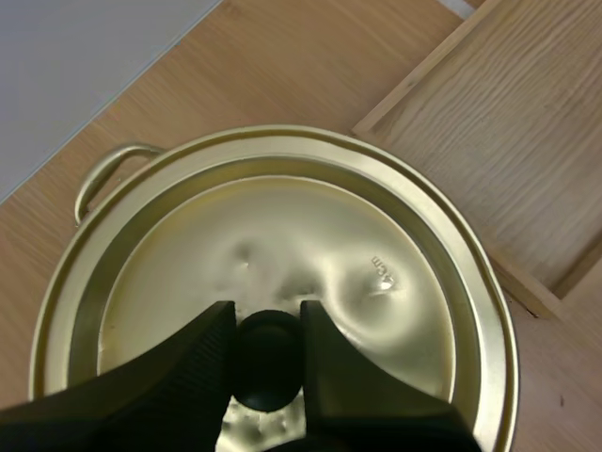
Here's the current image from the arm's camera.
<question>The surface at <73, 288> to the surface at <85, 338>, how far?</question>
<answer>2.0 cm</answer>
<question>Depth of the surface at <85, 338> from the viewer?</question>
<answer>13.8 cm</answer>
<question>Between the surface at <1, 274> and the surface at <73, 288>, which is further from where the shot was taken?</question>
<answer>the surface at <1, 274></answer>
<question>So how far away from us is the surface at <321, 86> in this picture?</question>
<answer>25.6 cm</answer>
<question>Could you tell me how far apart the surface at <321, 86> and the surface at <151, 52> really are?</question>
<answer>12.9 cm</answer>
